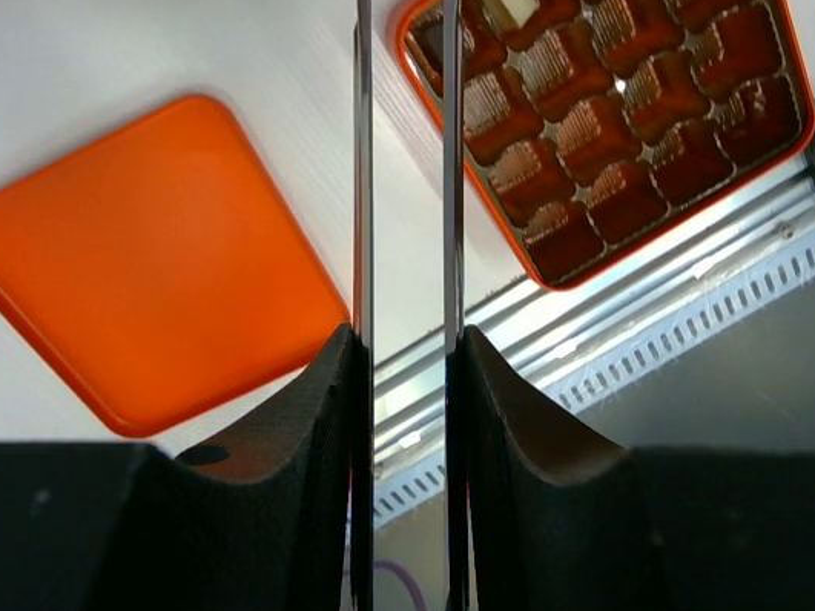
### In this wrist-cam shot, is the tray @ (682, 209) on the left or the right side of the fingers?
Easy: right.

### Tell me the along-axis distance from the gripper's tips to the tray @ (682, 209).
About 16.9 centimeters, forward only.

